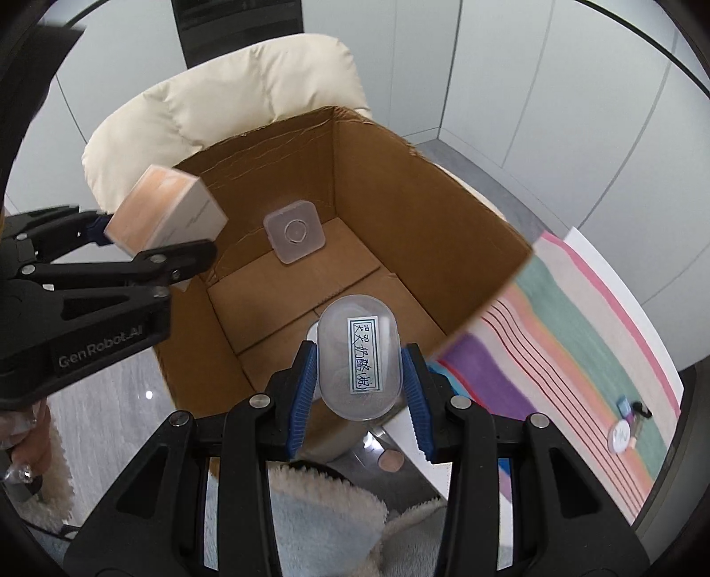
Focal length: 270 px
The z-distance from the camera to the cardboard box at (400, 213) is 0.33 metres.
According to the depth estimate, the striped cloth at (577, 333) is 0.33 metres from the camera.
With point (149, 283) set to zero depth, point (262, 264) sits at 0.35 metres.
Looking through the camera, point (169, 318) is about 0.08 metres away.
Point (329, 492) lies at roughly 0.20 metres from the camera.
